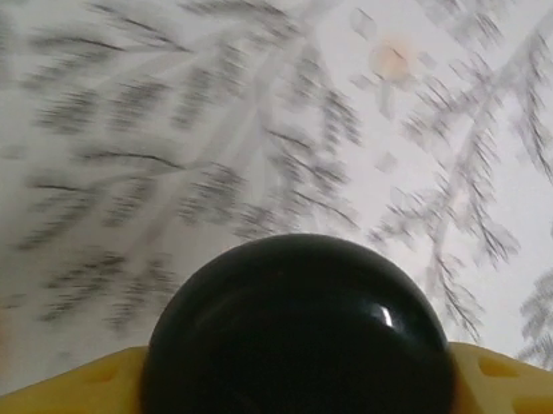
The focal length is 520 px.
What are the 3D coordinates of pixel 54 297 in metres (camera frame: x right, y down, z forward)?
(-0.057, 0.023, 0.136)

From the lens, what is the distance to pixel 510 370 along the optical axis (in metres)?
0.078

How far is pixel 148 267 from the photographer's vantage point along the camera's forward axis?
0.140 metres

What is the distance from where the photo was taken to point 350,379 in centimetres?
7.6

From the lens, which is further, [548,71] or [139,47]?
[548,71]

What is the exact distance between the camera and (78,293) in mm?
137

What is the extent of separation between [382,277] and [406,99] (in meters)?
0.084

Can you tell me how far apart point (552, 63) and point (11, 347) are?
17.4 cm

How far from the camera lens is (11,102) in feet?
0.426

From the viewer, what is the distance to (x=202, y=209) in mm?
141

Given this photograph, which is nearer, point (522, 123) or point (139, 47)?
point (139, 47)

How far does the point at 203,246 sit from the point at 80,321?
0.121 ft

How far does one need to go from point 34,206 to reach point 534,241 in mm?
145

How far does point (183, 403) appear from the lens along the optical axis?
76 millimetres

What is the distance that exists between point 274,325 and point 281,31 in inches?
3.62

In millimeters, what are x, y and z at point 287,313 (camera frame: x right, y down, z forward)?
(2, 15, 75)

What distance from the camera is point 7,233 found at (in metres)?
0.132

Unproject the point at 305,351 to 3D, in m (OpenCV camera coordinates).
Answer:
(0.004, 0.021, 0.075)

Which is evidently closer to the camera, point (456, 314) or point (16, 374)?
point (16, 374)

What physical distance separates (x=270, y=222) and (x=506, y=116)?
0.079 meters

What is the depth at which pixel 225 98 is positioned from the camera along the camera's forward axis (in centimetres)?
13.9
